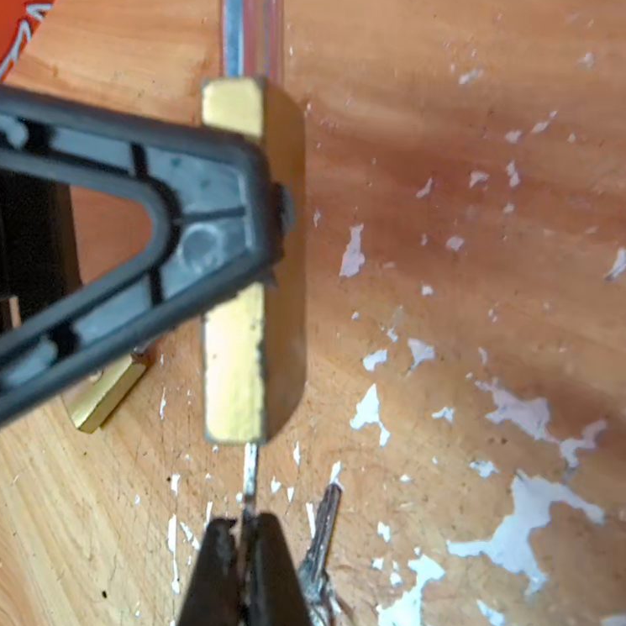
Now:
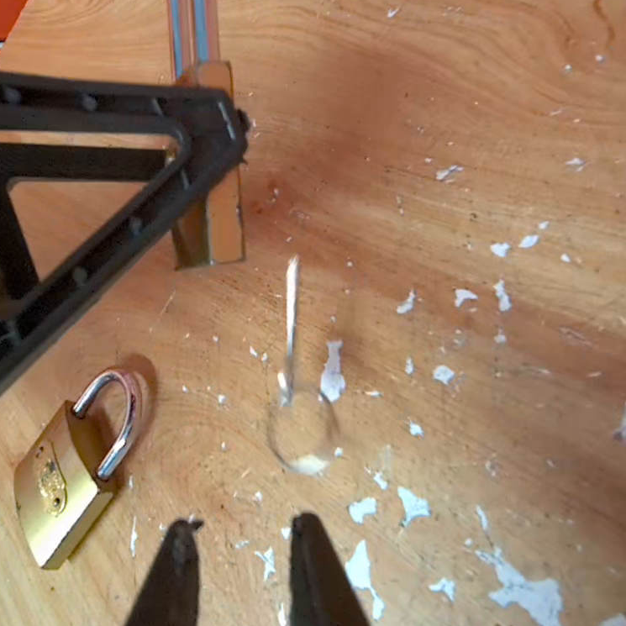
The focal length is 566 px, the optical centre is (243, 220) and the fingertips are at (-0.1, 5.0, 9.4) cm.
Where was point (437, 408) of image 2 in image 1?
[447, 271]
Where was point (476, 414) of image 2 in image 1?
[482, 272]
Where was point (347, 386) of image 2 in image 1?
[366, 261]
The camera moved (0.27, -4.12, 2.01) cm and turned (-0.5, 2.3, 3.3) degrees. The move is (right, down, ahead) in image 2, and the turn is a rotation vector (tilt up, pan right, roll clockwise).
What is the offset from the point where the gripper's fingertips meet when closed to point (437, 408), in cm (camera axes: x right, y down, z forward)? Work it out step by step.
In image 1: (447, 271)
Lens distortion: small
Without the rotation = (447, 271) rotated by (0.5, -2.3, -3.3) degrees = (424, 254)
Disparity in y = 254 - 408 = -154 px
Pixels from centre = 254 - 220 = 34 px
Depth = (focal length × move down - pixels from centre × move ahead) / disparity = (566 × (-4.12) - 34 × 2.01) / (-154) = (-2331.92 - 68.34) / (-154) = -2400.26 / (-154) = 15.6 cm
Right of the camera ≈ 5.3 cm
Down from the camera ≈ 4.9 cm
Offset = (right, down, depth) - fingertips = (5.3, 4.9, 15.6) - (-0.1, 5.0, 9.4) = (5.4, -0.1, 6.2) cm
Is that point where the fingertips would close? no
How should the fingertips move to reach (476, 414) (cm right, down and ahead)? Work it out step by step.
In image 1: (482, 272)
Lens distortion: small
Without the rotation = (482, 272) rotated by (0.5, -2.3, -3.3) degrees = (458, 253)
Disparity in y = 253 - 414 = -161 px
Pixels from centre = 253 - 220 = 33 px
Depth = (focal length × move down - pixels from centre × move ahead) / disparity = (566 × (-4.12) - 33 × 2.01) / (-161) = (-2331.92 - 66.33) / (-161) = -2398.25 / (-161) = 14.9 cm
Right of the camera ≈ 6.2 cm
Down from the camera ≈ 4.8 cm
Offset = (right, down, depth) - fingertips = (6.2, 4.8, 14.9) - (-0.1, 5.0, 9.4) = (6.3, -0.2, 5.5) cm
Is that point where the fingertips would close? no
